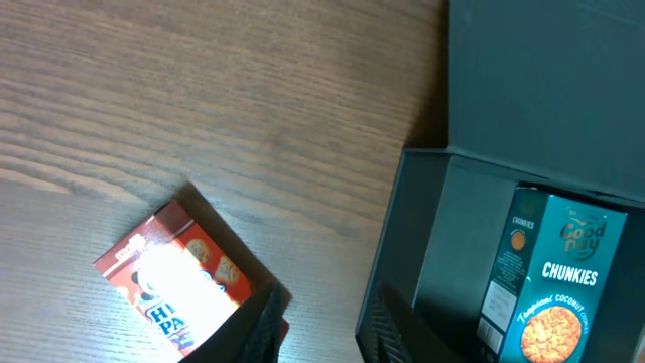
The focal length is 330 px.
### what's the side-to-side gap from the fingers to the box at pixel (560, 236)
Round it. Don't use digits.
Right twenty centimetres.

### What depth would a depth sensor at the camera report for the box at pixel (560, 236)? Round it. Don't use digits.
Twenty-seven centimetres.

